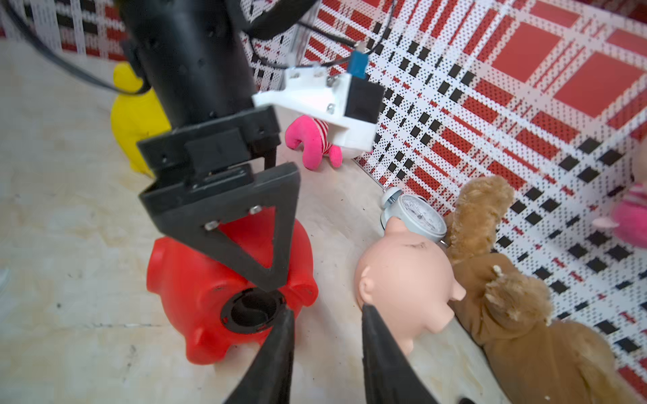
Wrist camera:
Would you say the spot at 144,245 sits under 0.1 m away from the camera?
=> no
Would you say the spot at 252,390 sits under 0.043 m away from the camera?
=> no
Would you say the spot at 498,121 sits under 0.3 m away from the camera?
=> no
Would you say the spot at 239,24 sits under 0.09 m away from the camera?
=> no
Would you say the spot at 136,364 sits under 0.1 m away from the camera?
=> no
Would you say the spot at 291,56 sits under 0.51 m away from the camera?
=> no
